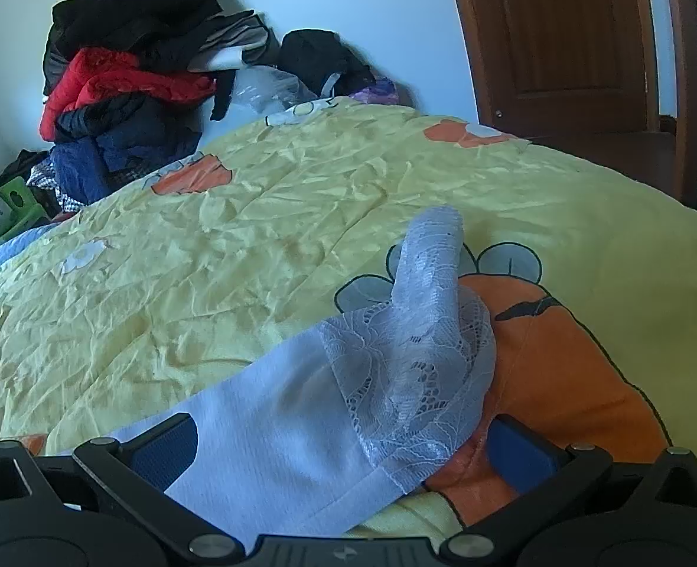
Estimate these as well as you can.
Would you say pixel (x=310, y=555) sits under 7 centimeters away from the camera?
Yep
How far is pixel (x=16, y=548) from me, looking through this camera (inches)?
About 1.6 inches
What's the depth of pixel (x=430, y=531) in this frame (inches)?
About 4.4 inches
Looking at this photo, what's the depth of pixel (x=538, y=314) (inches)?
About 6.4 inches
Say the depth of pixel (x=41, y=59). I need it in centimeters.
About 175.0 centimeters
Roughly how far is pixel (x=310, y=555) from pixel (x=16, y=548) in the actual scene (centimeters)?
About 4.5 centimeters
